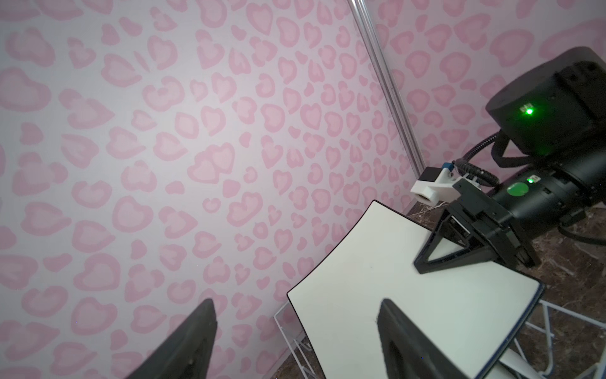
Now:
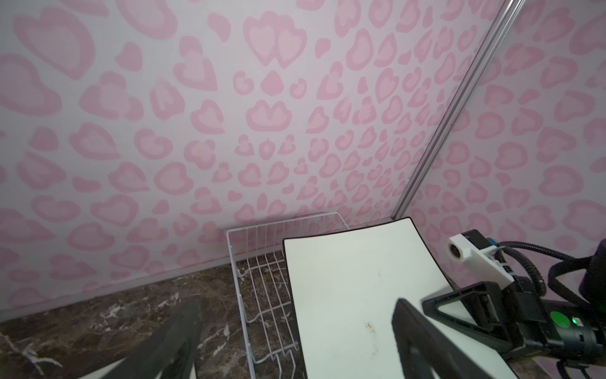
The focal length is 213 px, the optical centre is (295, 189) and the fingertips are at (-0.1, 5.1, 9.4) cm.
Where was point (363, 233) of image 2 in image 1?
[347, 240]
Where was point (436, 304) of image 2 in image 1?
[424, 256]
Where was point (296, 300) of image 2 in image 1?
[312, 342]
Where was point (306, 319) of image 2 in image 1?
[324, 350]
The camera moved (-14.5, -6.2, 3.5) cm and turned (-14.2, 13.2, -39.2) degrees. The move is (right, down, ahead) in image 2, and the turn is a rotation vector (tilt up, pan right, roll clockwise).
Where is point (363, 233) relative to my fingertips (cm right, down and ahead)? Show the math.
Match in image 1: (347, 240)
Lens distortion: small
Without the rotation = (347, 240) rotated by (14.2, -13.2, 39.2) degrees = (275, 194)
Disparity in x = 275 - 363 = -88 px
Pixels from centre = 275 - 295 = -20 px
Depth = (focal length * move right - pixels from centre * move ahead) / disparity = (213 * (-14.5) - (-20) * 3.5) / (-88) = (-3088.5 - (-70)) / (-88) = -3018.5 / (-88) = 34.3 cm
Right of the camera: about 11.0 cm
Down from the camera: about 6.7 cm
Offset = (right, down, depth) - fingertips = (11.0, 6.7, 34.3) - (-0.1, 5.1, 9.4) = (11.1, 1.6, 24.9) cm
Between the fingers? no
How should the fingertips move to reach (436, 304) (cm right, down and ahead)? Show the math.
Match in image 1: (424, 256)
Lens distortion: small
Without the rotation = (424, 256) rotated by (14.2, -13.2, 39.2) degrees = (318, 243)
Disparity in x = 318 - 436 = -118 px
Pixels from centre = 318 - 295 = 23 px
Depth = (focal length * move right - pixels from centre * move ahead) / disparity = (213 * (-14.5) - 23 * 3.5) / (-118) = (-3088.5 - 80.5) / (-118) = -3169 / (-118) = 26.9 cm
Right of the camera: about 17.9 cm
Down from the camera: about 13.7 cm
Offset = (right, down, depth) - fingertips = (17.9, 13.7, 26.9) - (-0.1, 5.1, 9.4) = (18.0, 8.6, 17.5) cm
Between the fingers? no
